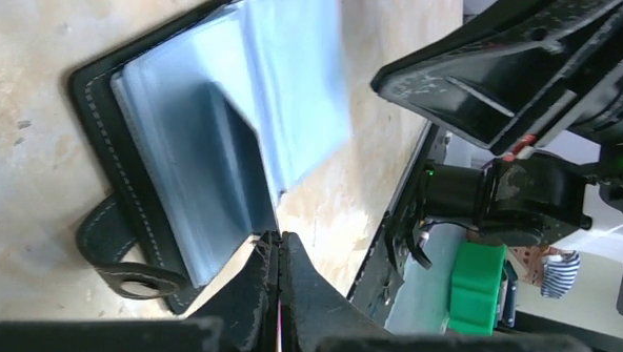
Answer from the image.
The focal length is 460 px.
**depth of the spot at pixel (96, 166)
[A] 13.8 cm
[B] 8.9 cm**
A

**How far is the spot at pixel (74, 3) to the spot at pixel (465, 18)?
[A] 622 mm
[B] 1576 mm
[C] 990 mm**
A

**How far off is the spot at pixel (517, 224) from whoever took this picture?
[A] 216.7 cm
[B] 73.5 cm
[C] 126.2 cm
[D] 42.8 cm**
D

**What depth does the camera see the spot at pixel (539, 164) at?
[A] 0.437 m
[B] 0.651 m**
A

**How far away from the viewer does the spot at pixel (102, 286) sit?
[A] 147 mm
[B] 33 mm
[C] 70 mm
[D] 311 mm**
A

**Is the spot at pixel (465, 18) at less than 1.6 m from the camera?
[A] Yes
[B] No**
A

